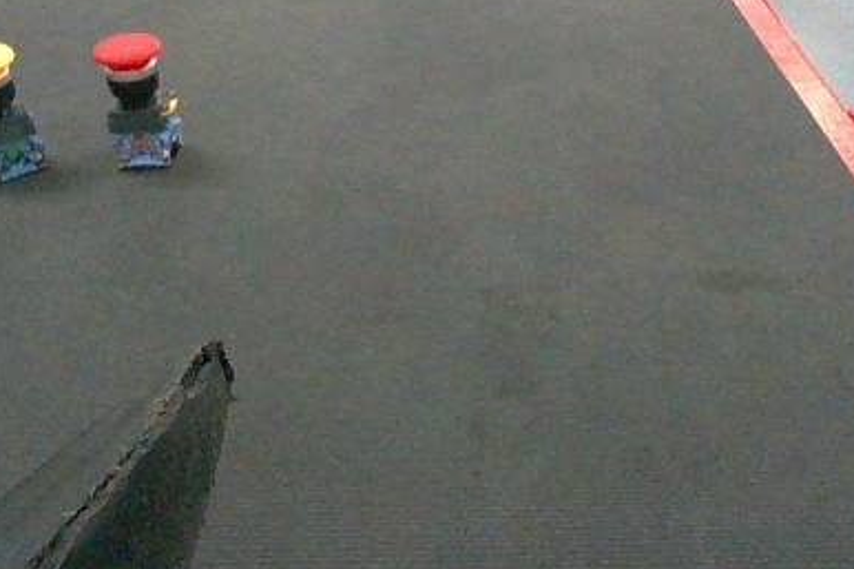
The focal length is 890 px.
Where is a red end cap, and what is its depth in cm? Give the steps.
Pixel: (122, 52)
Endpoints: (94, 52), (160, 52)
Apparent size = 160 - 94 = 66 px
Actual size ≈ 3.8 cm
Depth = focal length × actual size / apparent size = 890 × 3.8 / 66 = 51.2 cm
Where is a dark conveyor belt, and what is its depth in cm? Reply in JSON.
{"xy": [585, 348], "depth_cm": 41.9}
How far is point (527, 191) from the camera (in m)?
0.54
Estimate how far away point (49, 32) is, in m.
0.74
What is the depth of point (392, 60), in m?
0.70
